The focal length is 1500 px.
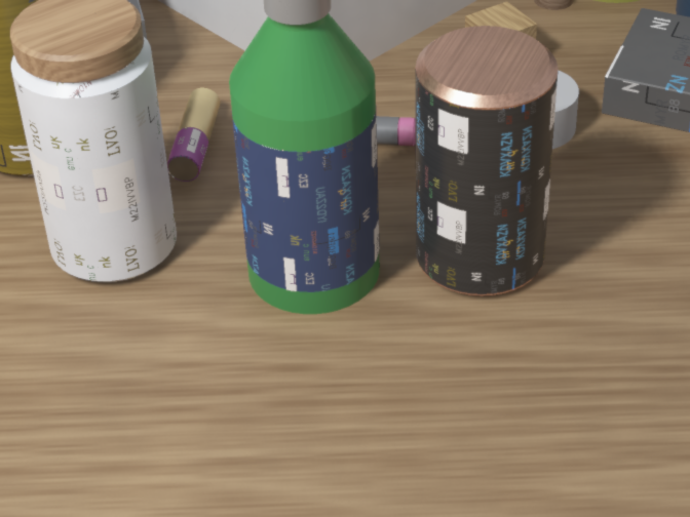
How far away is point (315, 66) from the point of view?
2.173 feet

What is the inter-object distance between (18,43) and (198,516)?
229 mm

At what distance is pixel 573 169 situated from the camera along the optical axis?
2.703 feet

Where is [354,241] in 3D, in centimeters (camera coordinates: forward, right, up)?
(72.2, 0.5, 0.8)

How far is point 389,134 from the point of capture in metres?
0.84

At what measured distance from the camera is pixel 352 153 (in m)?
0.69

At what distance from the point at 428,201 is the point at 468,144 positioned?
4.9cm

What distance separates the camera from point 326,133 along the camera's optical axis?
0.67 metres

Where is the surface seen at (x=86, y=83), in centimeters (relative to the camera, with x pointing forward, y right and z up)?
(68.5, -11.8, 8.0)

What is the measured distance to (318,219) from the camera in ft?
2.31

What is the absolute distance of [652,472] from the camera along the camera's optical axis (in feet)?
2.16

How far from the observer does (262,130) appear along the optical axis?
2.215ft

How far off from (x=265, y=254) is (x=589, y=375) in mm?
166

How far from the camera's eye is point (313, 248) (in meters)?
0.71

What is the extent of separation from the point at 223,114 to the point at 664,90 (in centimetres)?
25.3

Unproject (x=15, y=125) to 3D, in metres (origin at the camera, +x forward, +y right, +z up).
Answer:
(0.805, -0.176, 0.071)

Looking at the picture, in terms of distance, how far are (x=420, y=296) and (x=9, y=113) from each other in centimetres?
24.2
